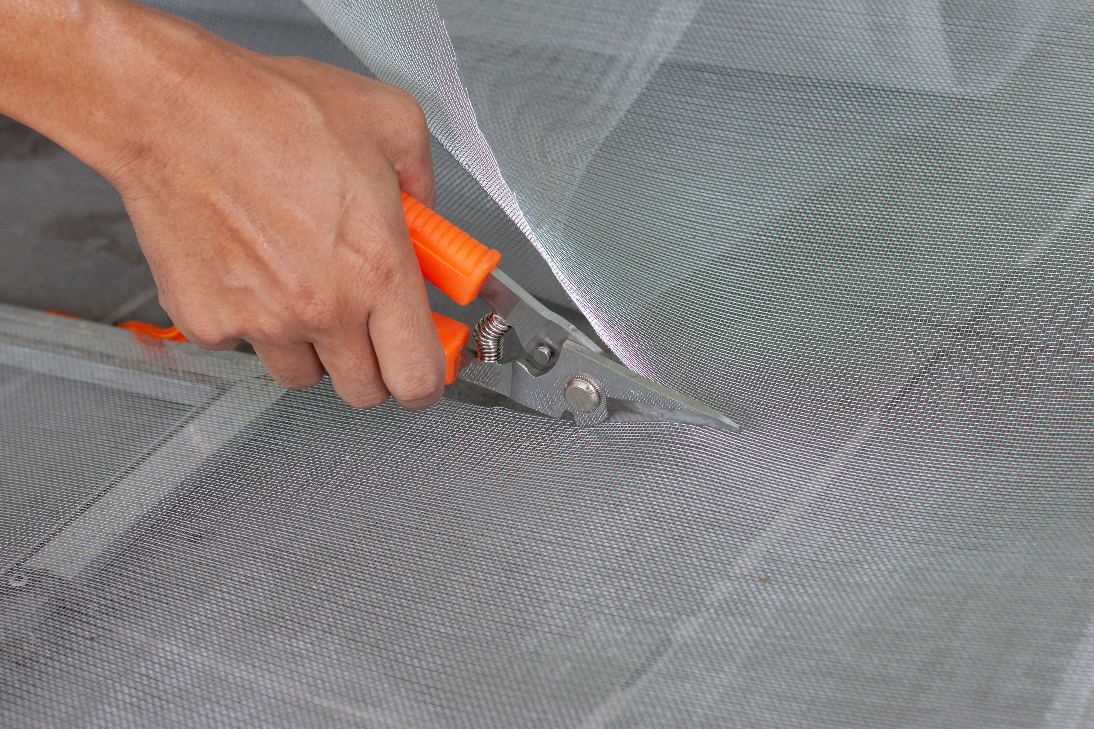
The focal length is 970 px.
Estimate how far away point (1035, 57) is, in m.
0.316
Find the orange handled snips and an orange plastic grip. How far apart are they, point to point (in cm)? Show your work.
Orange handled snips: at (539, 332), depth: about 29.4 cm
Orange plastic grip: at (447, 253), depth: about 27.9 cm
Gap across the image: about 3.4 cm
Depth gap = 29.4 - 27.9 = 1.5 cm
Distance = sqrt(gap across the image^2 + depth gap^2) = sqrt(3.4^2 + 1.5^2) = 3.7 cm
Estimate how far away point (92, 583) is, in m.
0.275
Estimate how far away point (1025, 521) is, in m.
0.257
